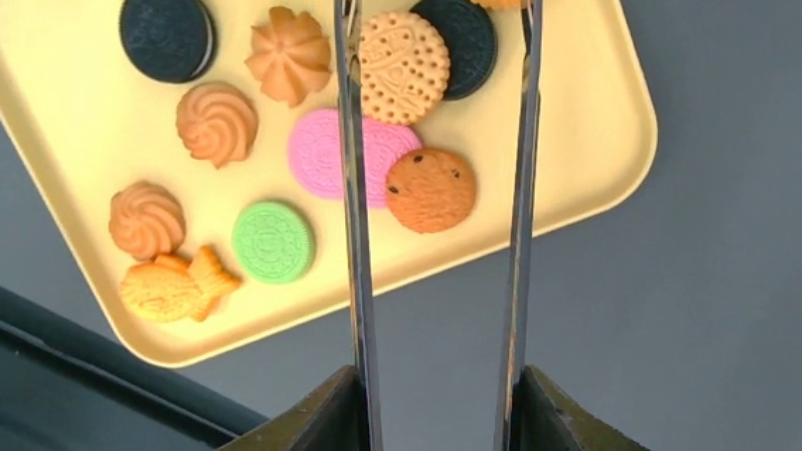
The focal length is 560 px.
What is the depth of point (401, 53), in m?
0.240
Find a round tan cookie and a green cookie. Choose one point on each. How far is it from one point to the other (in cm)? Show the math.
Round tan cookie: pixel (403, 51), depth ≈ 23.9 cm
Green cookie: pixel (272, 238), depth ≈ 28.6 cm
Gap in the image plane ≈ 10.5 cm
Depth gap = 28.6 − 23.9 = 4.7 cm
Straight-line distance = √(gap in the image plane² + depth gap²) = √(10.5² + 4.7²) = 11.5 cm
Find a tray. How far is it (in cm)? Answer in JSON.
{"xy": [89, 125], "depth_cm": 29.2}
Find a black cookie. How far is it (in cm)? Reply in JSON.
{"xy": [463, 23], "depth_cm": 24.4}
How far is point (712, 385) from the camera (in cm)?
28.5
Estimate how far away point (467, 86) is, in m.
0.251
